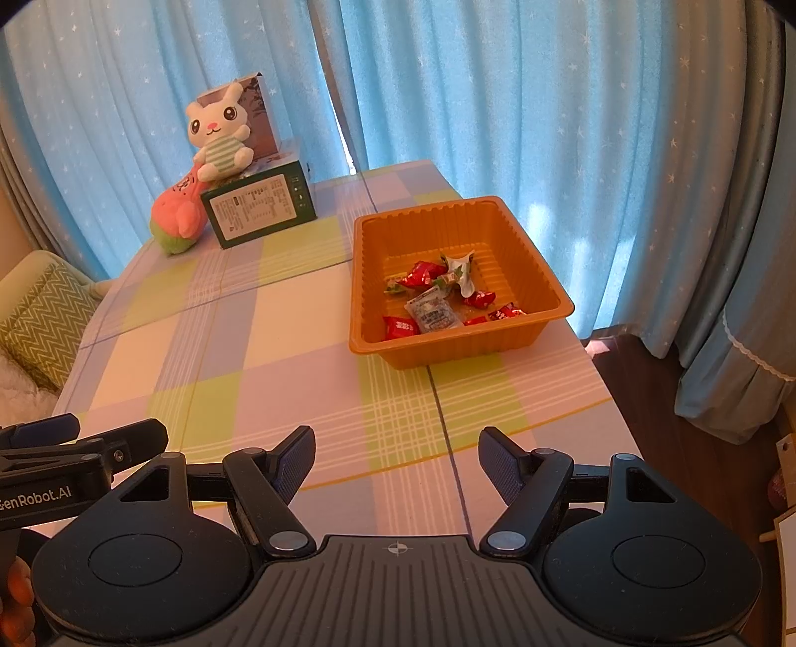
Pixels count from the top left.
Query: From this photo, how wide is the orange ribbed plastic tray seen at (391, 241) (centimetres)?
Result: about 21.5 centimetres
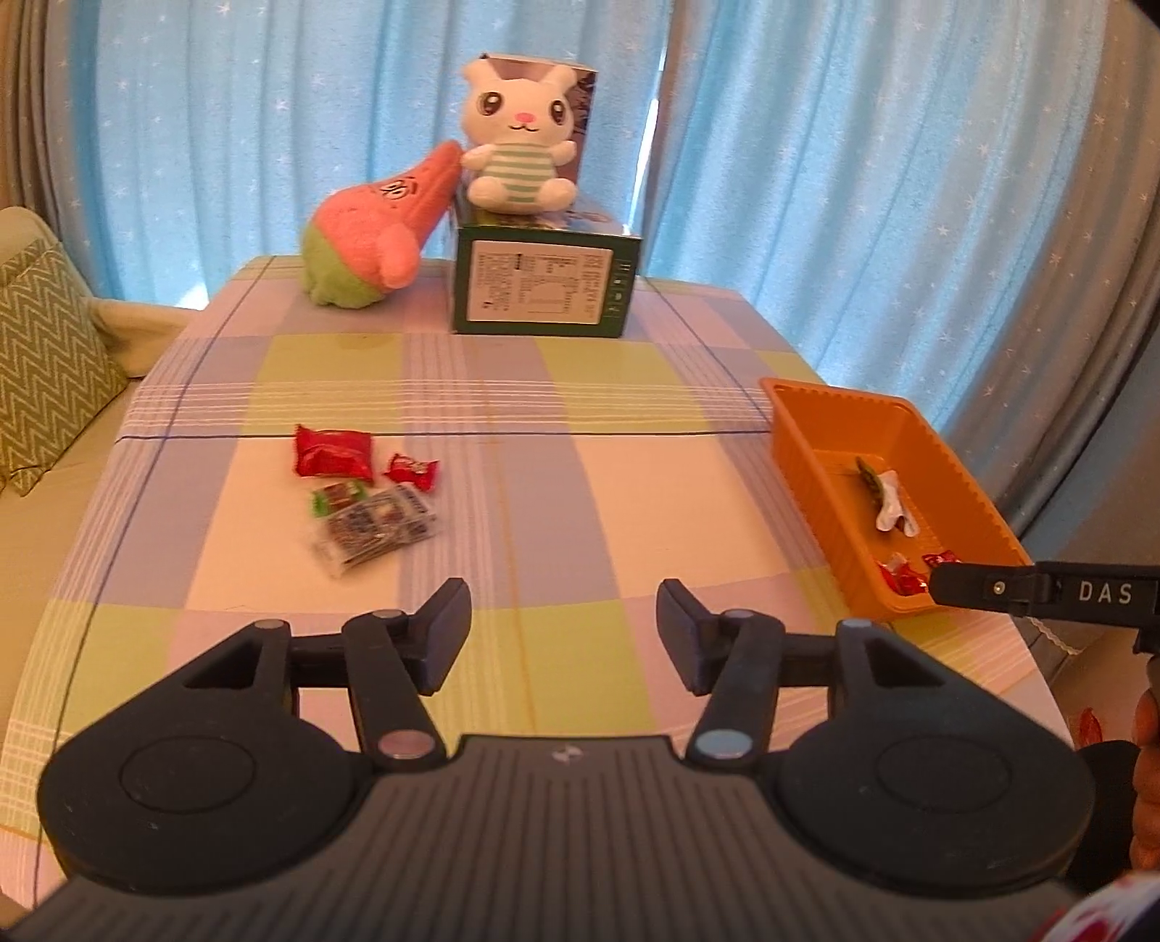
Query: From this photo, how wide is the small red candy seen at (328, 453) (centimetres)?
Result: about 3.5 centimetres
